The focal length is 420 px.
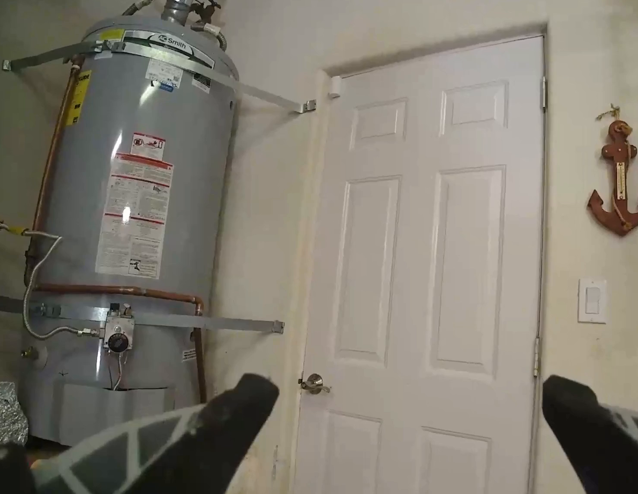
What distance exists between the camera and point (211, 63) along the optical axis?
1.647 meters

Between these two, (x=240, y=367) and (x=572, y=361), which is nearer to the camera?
(x=572, y=361)

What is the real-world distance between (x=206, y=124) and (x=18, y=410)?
3.808 feet

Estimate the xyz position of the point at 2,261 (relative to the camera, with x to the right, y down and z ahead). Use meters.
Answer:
(-1.170, 0.038, 1.545)

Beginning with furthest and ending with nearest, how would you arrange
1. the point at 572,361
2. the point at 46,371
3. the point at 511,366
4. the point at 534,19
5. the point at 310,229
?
the point at 310,229
the point at 46,371
the point at 534,19
the point at 511,366
the point at 572,361

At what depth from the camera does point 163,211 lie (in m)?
1.512

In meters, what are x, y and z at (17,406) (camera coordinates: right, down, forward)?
(-0.967, 0.480, 1.274)

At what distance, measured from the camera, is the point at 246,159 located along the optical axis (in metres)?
1.893

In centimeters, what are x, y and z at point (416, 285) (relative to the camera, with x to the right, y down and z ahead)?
(30.7, 12.1, 132.0)

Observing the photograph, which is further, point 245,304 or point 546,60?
point 245,304

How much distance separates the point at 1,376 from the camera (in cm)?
138.4

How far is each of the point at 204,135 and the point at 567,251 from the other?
4.354ft

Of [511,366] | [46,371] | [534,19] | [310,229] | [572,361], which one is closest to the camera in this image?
[572,361]

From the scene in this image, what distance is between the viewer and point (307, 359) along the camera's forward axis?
5.064 feet

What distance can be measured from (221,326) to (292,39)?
1263 millimetres

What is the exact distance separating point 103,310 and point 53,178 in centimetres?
48.5

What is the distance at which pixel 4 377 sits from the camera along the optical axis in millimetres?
1390

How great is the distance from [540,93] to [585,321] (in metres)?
0.699

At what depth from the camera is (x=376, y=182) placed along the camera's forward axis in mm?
1499

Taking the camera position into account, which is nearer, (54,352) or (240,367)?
(54,352)

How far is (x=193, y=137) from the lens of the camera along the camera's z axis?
1609mm

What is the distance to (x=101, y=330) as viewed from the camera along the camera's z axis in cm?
130.3

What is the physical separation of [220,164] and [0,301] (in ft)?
3.078
